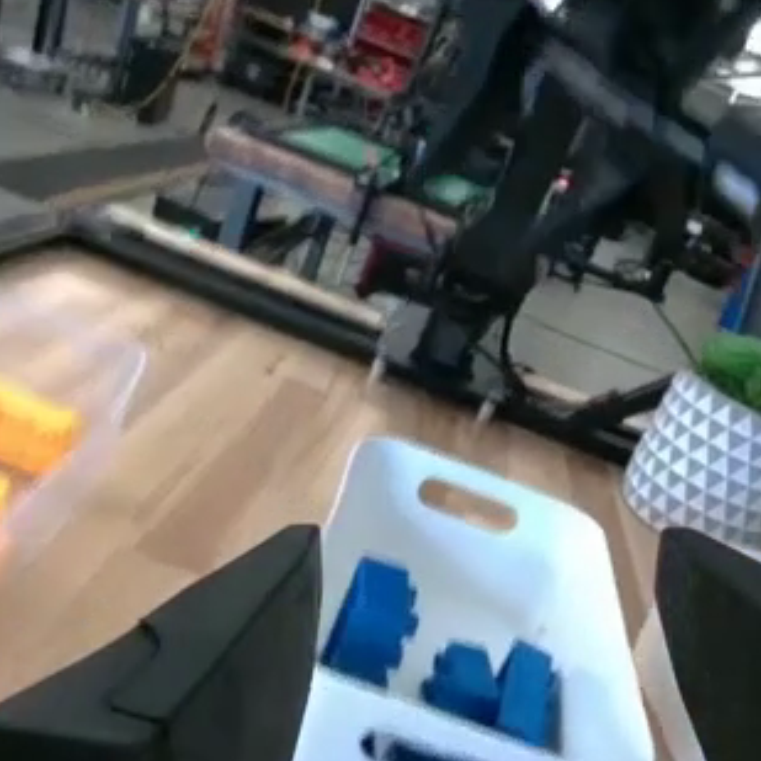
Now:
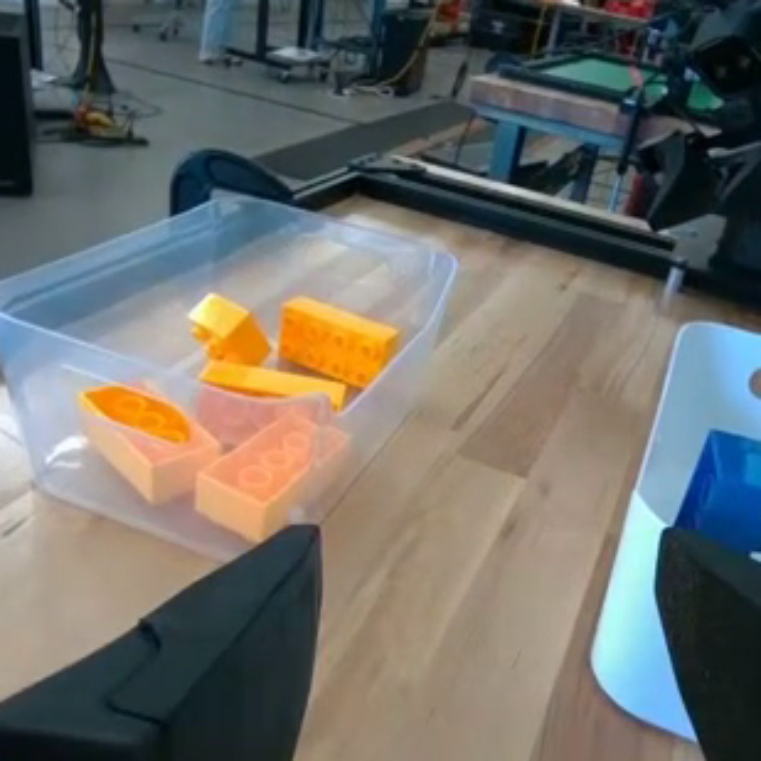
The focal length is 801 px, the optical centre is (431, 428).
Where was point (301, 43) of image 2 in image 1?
[37, 47]
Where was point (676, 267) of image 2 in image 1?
[379, 357]
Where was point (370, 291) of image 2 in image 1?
[59, 367]
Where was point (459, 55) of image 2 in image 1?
[210, 92]
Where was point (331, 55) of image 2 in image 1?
[70, 67]
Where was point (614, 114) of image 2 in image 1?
[348, 189]
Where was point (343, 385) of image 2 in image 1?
[10, 476]
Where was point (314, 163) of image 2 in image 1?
[38, 180]
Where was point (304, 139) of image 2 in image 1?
[28, 153]
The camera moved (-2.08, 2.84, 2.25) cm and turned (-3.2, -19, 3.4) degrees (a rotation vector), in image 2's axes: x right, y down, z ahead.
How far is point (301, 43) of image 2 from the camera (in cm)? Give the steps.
Match in image 1: (37, 47)
Lens distortion: small
Corrected for the turn = (37, 47) rotated by (3.2, 19, -3.4) degrees = (303, 48)
Shift in y = 48 - 43 = 5 px, too small to triangulate
Depth ≈ 495.2 cm
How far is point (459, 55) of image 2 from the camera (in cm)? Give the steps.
Match in image 1: (210, 92)
Lens distortion: small
Corrected for the turn = (210, 92) rotated by (3.2, 19, -3.4) degrees = (459, 58)
Shift in y = 58 - 55 = 3 px, too small to triangulate
Depth ≈ 502.0 cm
